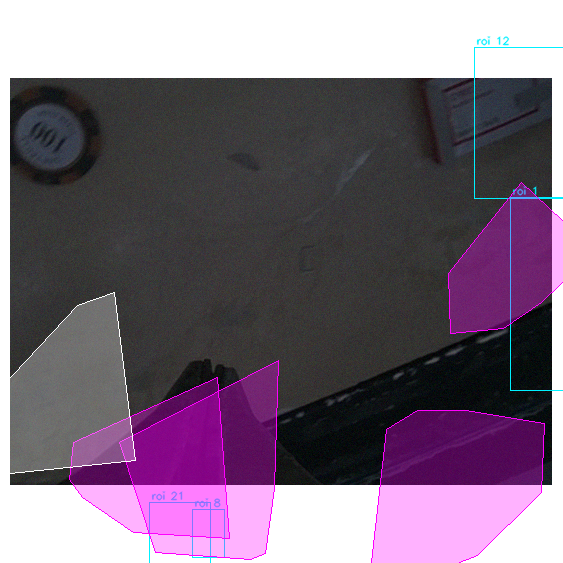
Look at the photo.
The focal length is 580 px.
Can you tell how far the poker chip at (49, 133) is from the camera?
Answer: Estimated at 8.9 in.
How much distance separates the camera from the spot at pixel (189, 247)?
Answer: It's roughly 10.4 in from the lens.
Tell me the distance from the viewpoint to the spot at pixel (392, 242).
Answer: 11.4 in from the camera.
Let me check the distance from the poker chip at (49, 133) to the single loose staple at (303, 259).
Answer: roughly 5.0 in
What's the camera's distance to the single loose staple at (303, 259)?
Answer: It's 11.1 in away.
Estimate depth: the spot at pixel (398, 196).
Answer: Roughly 11.0 in from the viewpoint.
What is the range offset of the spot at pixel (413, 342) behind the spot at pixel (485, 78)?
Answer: That's about 2.6 in.
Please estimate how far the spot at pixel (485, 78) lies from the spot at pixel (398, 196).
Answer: Just about 2.5 in.
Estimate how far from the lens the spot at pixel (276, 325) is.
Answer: Roughly 11.6 in from the viewpoint.
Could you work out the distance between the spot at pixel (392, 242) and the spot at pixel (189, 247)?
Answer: About 4.0 in, straight-line.
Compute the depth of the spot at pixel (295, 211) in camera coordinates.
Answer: 10.6 in or so.
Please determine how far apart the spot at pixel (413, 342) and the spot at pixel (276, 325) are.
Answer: It's about 3.2 in.
